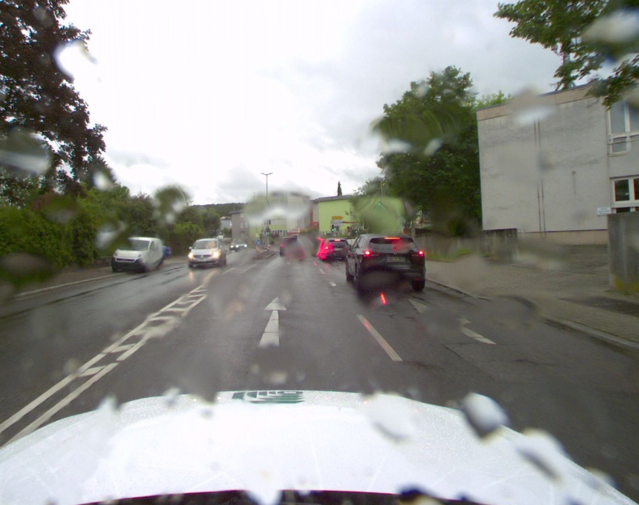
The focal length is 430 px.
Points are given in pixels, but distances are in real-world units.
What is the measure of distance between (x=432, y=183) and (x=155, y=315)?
91.6 feet

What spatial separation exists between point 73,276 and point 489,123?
25776mm

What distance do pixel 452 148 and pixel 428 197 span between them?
8.09 metres

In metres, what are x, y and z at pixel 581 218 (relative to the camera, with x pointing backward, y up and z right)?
(-26.33, 1.99, 14.21)

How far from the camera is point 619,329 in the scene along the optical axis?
23.6 feet

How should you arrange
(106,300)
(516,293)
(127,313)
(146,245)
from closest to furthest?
(127,313) → (106,300) → (516,293) → (146,245)

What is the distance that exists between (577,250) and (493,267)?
688 centimetres

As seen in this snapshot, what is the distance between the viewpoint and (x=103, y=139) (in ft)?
58.4

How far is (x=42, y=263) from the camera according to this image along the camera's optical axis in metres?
16.2

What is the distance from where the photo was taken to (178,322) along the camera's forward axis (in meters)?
7.34

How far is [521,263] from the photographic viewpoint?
18.4 metres

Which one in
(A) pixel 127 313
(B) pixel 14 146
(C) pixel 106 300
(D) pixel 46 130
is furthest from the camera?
(B) pixel 14 146

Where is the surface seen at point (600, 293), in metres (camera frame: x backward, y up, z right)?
(-10.48, -0.84, 5.98)

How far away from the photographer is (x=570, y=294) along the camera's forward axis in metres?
10.6

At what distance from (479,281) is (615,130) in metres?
20.8

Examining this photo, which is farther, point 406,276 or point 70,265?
point 70,265

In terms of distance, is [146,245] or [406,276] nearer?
[406,276]

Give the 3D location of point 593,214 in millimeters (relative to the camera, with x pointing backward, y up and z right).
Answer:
(-25974, 2157, 14667)

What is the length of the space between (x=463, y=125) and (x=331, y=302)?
27.0 meters

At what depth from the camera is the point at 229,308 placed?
28.7 feet

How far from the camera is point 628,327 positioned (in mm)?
7121

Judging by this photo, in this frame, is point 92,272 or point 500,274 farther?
point 92,272

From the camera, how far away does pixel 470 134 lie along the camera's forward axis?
32.5 m
